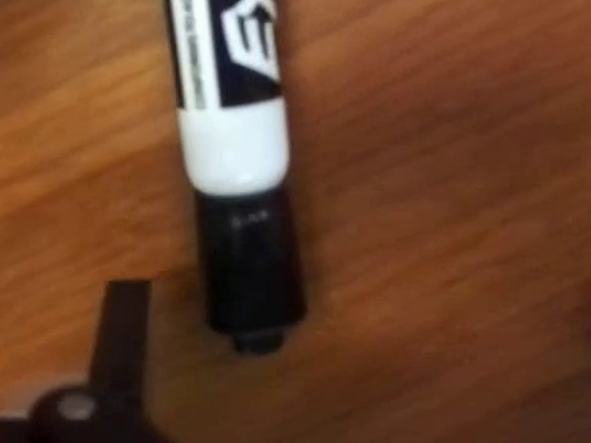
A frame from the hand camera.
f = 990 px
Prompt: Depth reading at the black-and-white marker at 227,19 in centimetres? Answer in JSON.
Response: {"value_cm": 14.6}

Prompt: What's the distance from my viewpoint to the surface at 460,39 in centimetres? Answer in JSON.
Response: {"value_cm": 16.5}

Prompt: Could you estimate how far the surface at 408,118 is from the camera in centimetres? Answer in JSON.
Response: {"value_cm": 16.8}

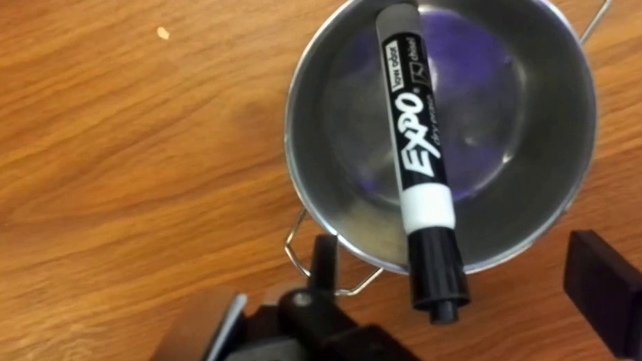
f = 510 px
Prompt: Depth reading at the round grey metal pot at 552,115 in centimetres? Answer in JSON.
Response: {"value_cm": 18.8}

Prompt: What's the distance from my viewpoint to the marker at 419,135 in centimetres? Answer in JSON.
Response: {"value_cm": 17.3}

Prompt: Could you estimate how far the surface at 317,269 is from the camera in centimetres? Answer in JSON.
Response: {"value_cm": 13.6}

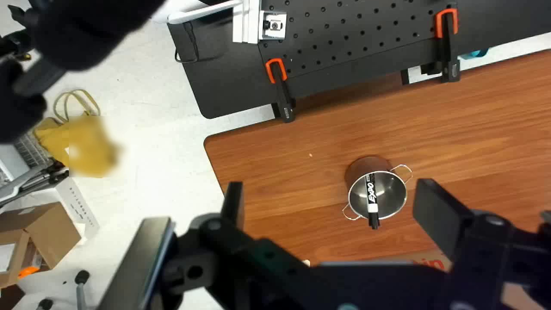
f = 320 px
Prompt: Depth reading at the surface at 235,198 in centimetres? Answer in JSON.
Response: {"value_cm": 13.6}

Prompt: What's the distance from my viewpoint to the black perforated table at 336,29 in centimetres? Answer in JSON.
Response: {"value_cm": 49.9}

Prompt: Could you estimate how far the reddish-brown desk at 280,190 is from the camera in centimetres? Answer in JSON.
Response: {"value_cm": 62.8}

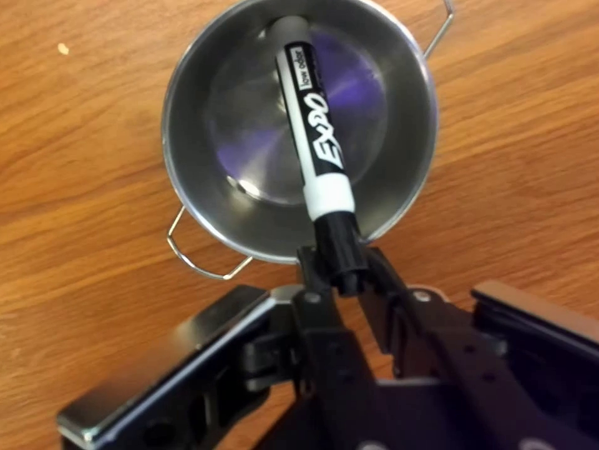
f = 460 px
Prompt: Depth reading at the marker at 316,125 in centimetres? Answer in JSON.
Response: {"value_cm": 17.0}

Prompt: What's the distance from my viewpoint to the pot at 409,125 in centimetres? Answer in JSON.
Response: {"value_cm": 19.7}

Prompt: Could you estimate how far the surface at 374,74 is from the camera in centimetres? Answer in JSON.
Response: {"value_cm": 21.0}

